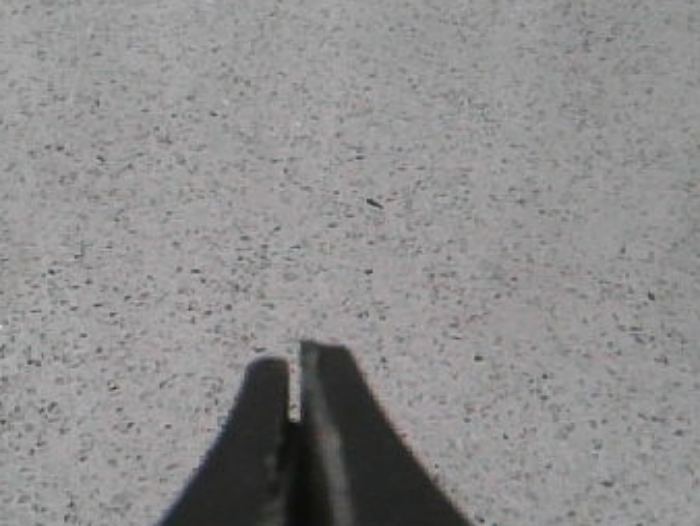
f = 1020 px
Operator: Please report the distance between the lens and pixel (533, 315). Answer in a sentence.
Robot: From where the picture was taken, pixel (533, 315) is about 0.346 meters away.
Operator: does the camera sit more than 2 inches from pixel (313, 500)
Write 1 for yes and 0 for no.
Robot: 1
